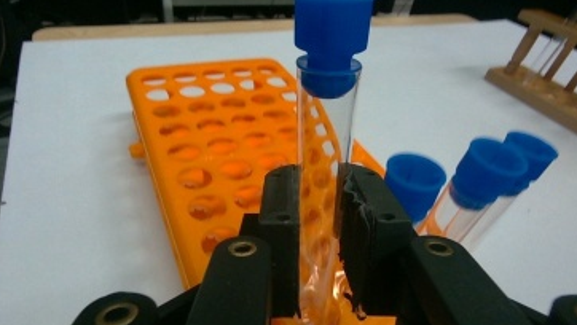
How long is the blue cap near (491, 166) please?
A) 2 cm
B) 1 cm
A
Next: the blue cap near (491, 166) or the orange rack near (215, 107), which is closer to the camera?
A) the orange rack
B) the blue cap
B
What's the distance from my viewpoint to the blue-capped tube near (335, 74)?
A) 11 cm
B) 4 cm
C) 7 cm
C
